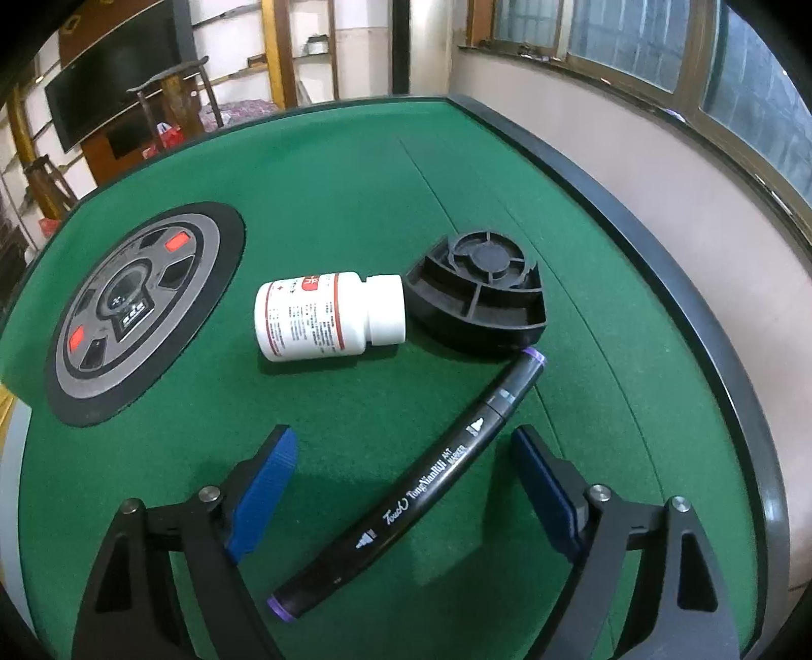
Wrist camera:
Taking its longest dimension, the white bottle located at 328,315 measures about 5.9 cm.
From where the picture was taken, the white bottle located at 328,315 is about 11.3 cm away.
The width of the white bottle located at 328,315 is 3.3 cm.
